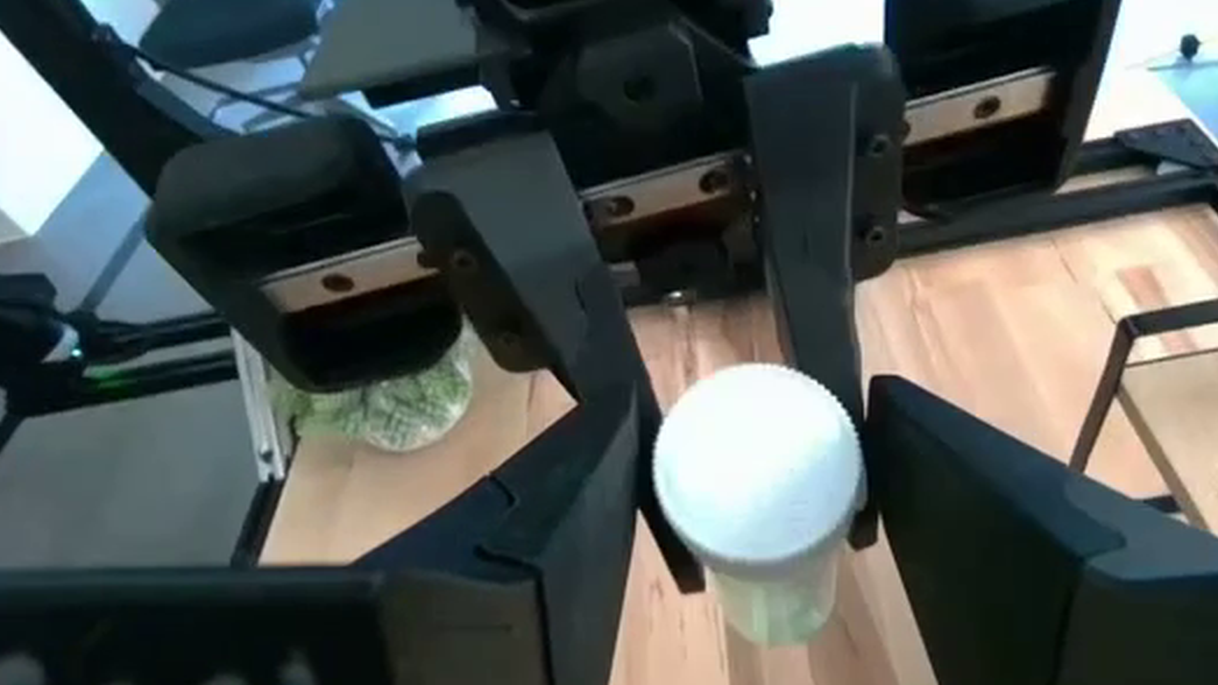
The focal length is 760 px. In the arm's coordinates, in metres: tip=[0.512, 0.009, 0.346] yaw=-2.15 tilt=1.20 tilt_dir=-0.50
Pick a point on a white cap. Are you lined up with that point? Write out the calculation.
White cap: at (758, 460)
Spot straight below the gripper: (765, 406)
Gap right in the picture ≈ -0.001 m
Gap up in the picture ≈ -0.014 m
Picture right, in the arm's axes = (cos(yaw), sin(yaw)) = (cos(-2.15), sin(-2.15)) = (-0.547, -0.837)
Picture up, in the arm's axes = (-sin(yaw), cos(yaw)) = (0.837, -0.547)
Move = gap right · picture right + gap up · picture up = -0.001 · (-0.547, -0.837) + (-0.014) · (0.837, -0.547) = (-0.011, 0.008) m
Goal = tip + move = (0.512, 0.009) + (-0.011, 0.008) = (0.501, 0.017) m
Length of the move = √((-0.011)² + 0.008²) = 0.014 m
Lined up (within 0.02 m)? 0.014 < 0.02, so yes
